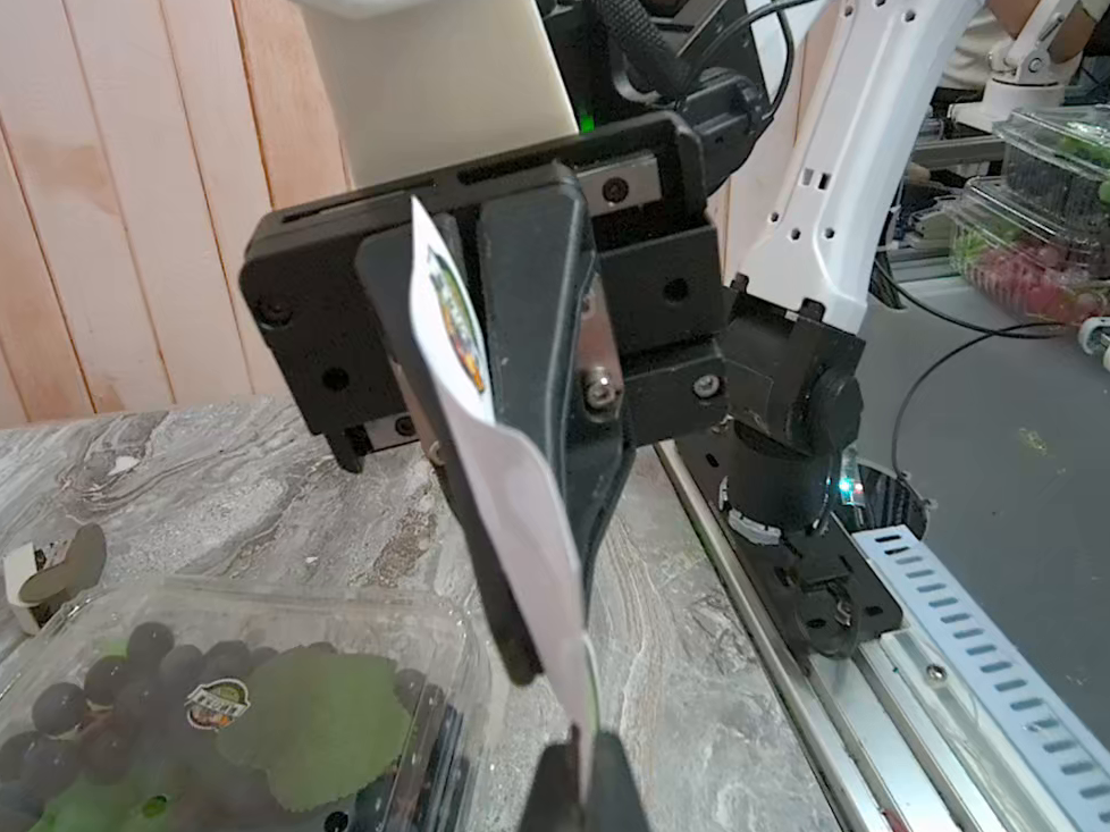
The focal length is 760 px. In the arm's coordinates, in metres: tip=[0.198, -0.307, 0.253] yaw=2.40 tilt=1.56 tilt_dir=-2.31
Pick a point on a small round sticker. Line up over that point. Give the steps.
Small round sticker: pixel (219, 702)
Spot straight below the gripper: (583, 769)
Offset right in the image ≈ -0.153 m
Offset up in the image ≈ 0.145 m
Image right, in the arm's axes = (cos(yaw), sin(yaw)) = (cos(2.40), sin(2.40)) = (-0.737, 0.675)
Image up, in the arm's axes = (-sin(yaw), cos(yaw)) = (-0.675, -0.737)
Move = offset right × image right + offset up × image up = -0.153 × (-0.737, 0.675) + 0.145 × (-0.675, -0.737) = (0.015, -0.210) m
New position = tip + move = (0.198, -0.307) + (0.015, -0.210) = (0.213, -0.517) m
Length of the move = √(0.015² + (-0.210)²) = 0.211 m
Lined up before the move (within 0.02 m)? 0.211 ≥ 0.02, so no
